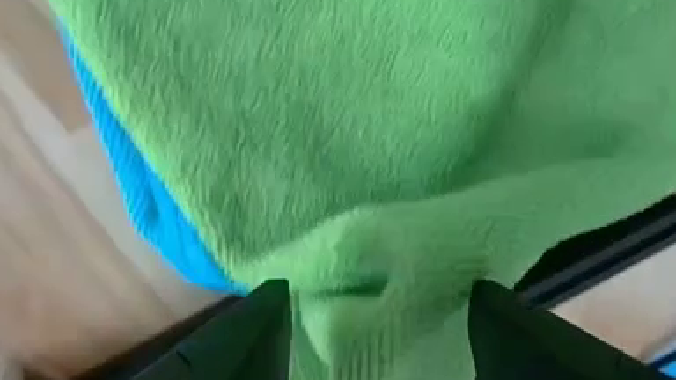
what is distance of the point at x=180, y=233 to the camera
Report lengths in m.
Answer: Close to 0.174 m.
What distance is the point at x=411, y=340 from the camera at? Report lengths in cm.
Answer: It's 12.0 cm away.
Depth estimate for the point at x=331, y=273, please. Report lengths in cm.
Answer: 12.8 cm.
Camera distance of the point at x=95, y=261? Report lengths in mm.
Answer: 195 mm from the camera.
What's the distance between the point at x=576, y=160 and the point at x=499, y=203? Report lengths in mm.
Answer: It comes to 40 mm.
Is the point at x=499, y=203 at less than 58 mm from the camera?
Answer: No
